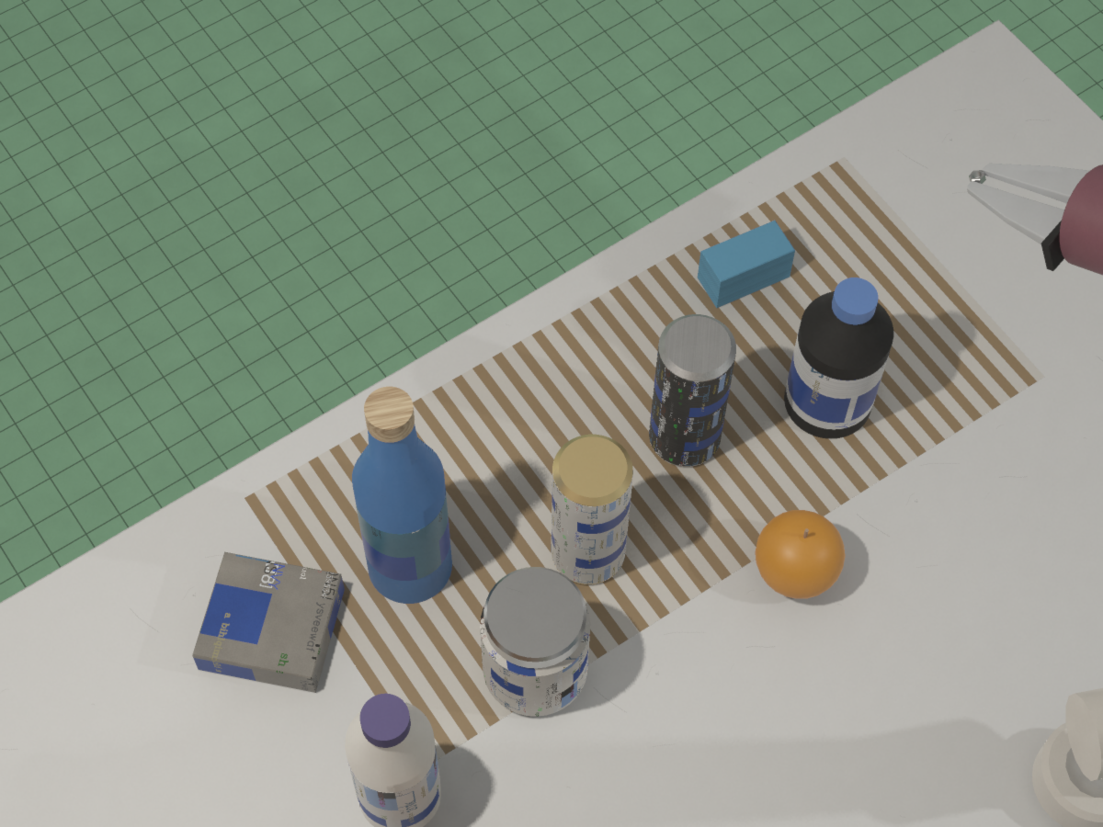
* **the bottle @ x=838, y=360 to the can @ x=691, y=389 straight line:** 0.1 meters
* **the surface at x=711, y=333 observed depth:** 1.3 meters
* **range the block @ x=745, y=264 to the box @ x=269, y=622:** 0.4 meters
